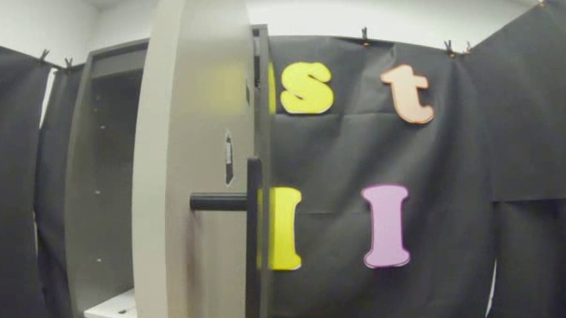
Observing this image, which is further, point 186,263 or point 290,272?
point 290,272

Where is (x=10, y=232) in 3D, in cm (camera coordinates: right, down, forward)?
(-92.6, 22.7, 67.5)

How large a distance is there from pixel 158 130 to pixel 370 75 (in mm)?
1091

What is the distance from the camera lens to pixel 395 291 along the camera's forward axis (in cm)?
82.4

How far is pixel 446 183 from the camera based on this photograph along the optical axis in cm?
89.2

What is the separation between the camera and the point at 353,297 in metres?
0.844

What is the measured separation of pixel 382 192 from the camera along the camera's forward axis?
3.018 feet

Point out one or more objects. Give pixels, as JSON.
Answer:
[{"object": "door handle", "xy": [253, 268]}]

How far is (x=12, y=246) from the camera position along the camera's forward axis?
2.191 ft

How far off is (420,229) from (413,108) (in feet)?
1.545

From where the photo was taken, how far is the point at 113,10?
142.0cm

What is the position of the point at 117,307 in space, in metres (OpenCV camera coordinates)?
(-0.296, 0.293, 0.412)

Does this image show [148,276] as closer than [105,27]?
Yes

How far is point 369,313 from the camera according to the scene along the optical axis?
2.682ft

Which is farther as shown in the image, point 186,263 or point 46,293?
point 46,293

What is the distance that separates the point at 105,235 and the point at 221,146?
39.6cm

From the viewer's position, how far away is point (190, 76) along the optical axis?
0.158 meters

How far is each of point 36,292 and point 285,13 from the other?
162.7cm
